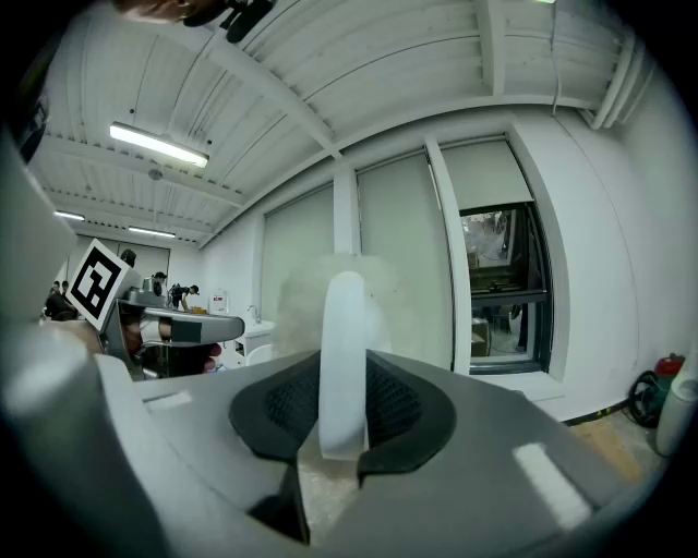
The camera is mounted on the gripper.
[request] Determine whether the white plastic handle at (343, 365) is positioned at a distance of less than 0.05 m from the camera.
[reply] Nope.
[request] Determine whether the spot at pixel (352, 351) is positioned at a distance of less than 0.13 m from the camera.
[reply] Yep.
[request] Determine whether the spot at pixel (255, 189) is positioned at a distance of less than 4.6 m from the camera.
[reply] Yep.
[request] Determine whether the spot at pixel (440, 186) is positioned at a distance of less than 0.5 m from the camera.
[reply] Nope.
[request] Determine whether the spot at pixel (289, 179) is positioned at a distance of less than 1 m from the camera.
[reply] Nope.
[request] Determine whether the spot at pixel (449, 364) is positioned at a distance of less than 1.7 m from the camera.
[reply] Yep.
